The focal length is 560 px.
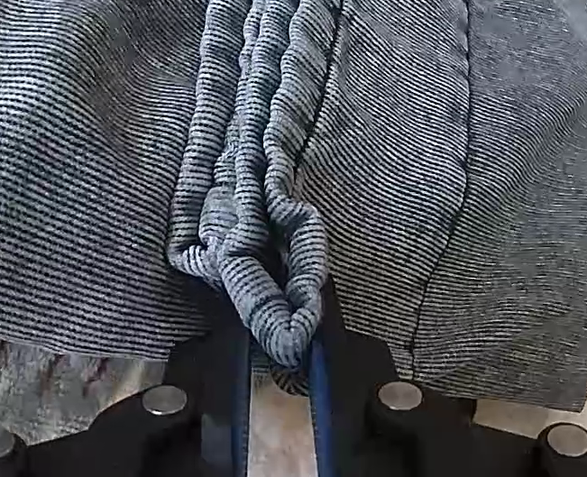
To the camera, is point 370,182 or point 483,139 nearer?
point 370,182

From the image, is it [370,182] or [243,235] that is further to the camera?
[370,182]

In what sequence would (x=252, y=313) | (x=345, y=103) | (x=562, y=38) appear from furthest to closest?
(x=562, y=38)
(x=345, y=103)
(x=252, y=313)

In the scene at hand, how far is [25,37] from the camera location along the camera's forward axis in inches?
3.51

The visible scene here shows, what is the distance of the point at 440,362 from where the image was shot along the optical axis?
14.6 cm

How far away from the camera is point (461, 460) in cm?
7.1

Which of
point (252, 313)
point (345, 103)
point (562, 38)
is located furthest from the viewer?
point (562, 38)

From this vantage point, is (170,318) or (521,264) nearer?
(170,318)

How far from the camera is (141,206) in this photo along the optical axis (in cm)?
10.2

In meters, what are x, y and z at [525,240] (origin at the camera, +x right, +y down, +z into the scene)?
(0.075, 0.002, 0.170)

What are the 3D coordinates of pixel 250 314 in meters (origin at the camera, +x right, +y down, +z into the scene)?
(-0.008, 0.014, 0.104)

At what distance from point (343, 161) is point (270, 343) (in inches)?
1.91

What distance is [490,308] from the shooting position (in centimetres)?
15.8

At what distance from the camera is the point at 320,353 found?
0.097 meters

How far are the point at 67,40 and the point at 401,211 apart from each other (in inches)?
3.53

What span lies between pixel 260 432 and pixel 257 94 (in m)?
0.084

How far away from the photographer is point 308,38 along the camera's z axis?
12.6cm

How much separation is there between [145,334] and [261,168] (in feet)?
0.136

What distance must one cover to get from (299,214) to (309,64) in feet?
0.125

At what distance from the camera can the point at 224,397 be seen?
0.289 feet

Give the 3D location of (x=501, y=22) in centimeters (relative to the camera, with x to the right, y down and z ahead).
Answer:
(7.5, -7.4, 17.6)

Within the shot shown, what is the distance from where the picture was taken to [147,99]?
0.349 feet

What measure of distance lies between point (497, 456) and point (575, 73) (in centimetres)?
16.9
